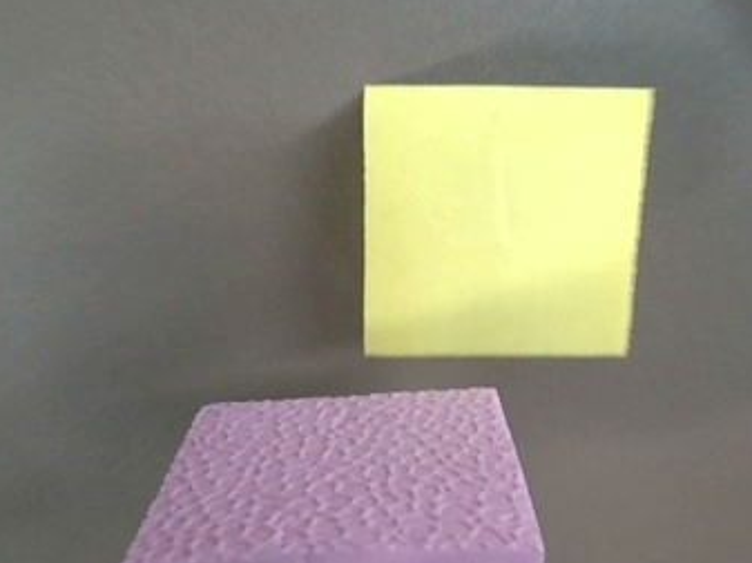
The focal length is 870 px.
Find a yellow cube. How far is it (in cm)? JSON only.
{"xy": [503, 188], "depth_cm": 18.5}
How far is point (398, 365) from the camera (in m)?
0.261
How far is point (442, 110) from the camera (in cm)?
17.9
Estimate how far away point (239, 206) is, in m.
0.245
